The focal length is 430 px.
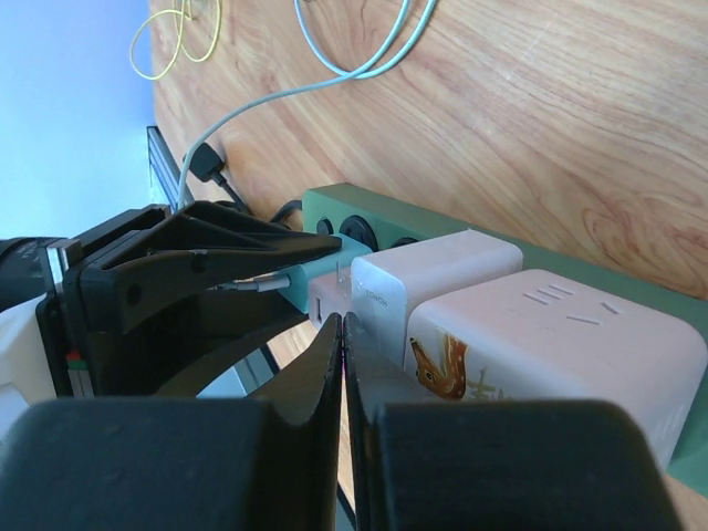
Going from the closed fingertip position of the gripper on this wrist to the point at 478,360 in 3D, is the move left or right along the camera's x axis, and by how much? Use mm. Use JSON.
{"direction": "right", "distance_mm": 30}

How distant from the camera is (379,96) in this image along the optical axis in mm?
243

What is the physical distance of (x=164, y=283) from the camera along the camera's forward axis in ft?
0.517

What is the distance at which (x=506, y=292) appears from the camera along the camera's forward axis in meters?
0.116

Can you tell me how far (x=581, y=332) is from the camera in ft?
0.318

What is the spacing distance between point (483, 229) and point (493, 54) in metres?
0.075

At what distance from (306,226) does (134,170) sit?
71.2 cm

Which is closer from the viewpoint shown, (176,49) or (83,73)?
(176,49)

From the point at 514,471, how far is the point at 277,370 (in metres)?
0.492

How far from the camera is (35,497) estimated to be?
1.15 inches

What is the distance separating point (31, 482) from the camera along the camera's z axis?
30mm

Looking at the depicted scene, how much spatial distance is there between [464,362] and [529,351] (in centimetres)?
1.6

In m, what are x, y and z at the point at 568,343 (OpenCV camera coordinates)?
(0.048, 0.017, 0.093)

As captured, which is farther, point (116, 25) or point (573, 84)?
point (116, 25)

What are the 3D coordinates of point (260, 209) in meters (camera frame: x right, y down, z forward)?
(-0.089, -0.054, 0.431)

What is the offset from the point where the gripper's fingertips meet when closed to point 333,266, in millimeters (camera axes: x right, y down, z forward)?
(-7, -19, 61)

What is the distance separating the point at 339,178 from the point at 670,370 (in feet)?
0.773

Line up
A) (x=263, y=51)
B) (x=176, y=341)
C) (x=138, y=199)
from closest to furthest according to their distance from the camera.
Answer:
(x=176, y=341), (x=263, y=51), (x=138, y=199)

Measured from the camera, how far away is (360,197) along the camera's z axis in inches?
9.96

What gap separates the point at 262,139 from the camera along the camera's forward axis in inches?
15.31

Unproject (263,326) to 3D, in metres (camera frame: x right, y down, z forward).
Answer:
(-0.041, 0.031, 0.207)

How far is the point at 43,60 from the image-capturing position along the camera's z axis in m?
0.648

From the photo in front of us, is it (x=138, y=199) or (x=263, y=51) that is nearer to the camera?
(x=263, y=51)

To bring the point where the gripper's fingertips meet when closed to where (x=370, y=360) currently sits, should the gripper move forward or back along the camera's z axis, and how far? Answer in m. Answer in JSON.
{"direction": "back", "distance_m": 0.052}

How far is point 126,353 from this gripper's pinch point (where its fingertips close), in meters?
0.088

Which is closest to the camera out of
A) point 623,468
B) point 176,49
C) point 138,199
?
point 623,468

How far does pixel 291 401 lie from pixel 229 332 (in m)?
0.136
